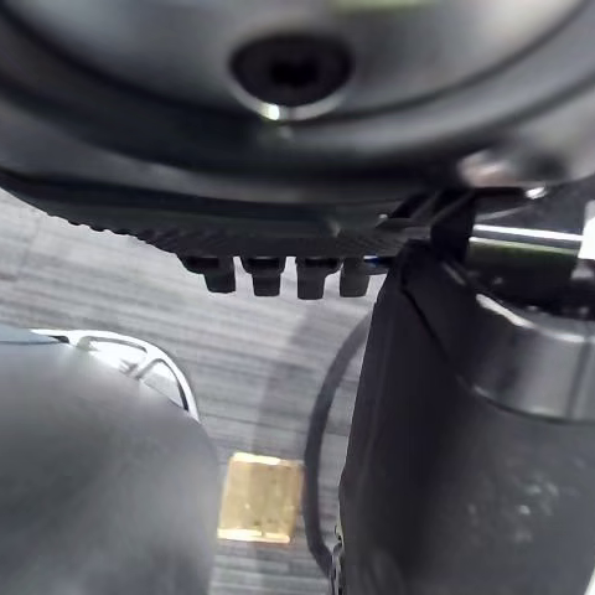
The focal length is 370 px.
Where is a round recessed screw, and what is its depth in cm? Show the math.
Location: (289, 62)
Edge pixels: (233, 71), (348, 71)
Apparent size = 348 - 233 = 115 px
True size ≈ 1.3 cm
Distance from the camera = focal length · true size / apparent size = 370 · 1.3 / 115 = 4.2 cm
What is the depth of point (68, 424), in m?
0.144
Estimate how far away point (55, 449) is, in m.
0.118
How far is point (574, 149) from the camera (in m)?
0.044
